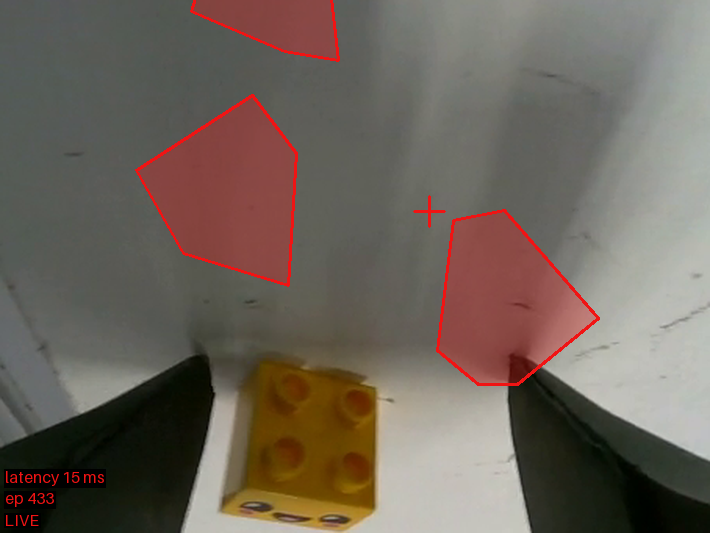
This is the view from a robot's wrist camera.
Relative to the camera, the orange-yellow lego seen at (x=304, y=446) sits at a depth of 13 centimetres.
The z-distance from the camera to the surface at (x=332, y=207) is 11 centimetres.
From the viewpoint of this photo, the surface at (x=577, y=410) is 10 centimetres away.
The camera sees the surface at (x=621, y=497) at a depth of 7 centimetres.
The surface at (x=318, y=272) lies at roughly 12 centimetres from the camera.
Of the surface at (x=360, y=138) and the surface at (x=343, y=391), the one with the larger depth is the surface at (x=343, y=391).
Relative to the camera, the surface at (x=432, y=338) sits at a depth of 14 centimetres.
